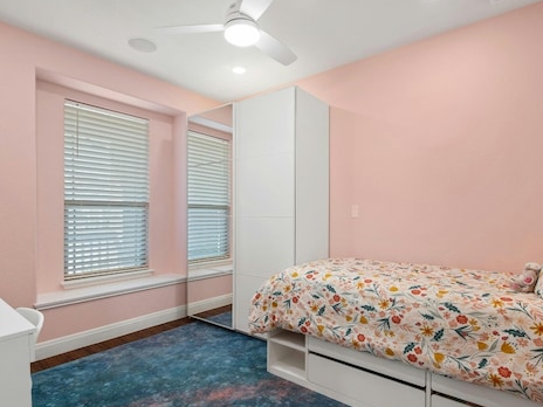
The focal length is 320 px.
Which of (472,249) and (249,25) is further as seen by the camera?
(472,249)

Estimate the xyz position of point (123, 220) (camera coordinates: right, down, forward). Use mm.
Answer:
(-1648, 197, 3615)

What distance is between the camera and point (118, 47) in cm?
299

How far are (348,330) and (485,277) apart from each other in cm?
100

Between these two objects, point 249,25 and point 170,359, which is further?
point 170,359

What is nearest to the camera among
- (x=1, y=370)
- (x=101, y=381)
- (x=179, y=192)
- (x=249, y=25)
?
(x=1, y=370)

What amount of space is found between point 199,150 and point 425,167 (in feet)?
7.97

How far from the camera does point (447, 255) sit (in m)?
2.57

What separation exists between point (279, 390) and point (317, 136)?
88.3 inches

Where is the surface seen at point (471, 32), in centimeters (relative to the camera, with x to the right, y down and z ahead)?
(158, -135, 256)

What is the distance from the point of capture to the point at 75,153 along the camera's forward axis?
329 centimetres

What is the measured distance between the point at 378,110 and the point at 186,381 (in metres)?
2.83

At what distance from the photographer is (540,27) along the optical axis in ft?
7.46

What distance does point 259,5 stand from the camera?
189cm

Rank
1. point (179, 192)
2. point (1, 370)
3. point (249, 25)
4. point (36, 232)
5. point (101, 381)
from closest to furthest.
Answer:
point (1, 370) → point (249, 25) → point (101, 381) → point (36, 232) → point (179, 192)

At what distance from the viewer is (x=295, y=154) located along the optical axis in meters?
2.88

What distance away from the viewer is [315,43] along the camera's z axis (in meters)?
2.89

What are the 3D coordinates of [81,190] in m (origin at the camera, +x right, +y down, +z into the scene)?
(-1.92, -0.13, 3.31)

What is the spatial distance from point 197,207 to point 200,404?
2153mm

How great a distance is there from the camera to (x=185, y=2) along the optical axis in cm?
235

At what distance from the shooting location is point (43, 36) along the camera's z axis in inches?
111

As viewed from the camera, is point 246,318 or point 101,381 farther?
point 246,318

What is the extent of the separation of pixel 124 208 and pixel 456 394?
3.44 meters
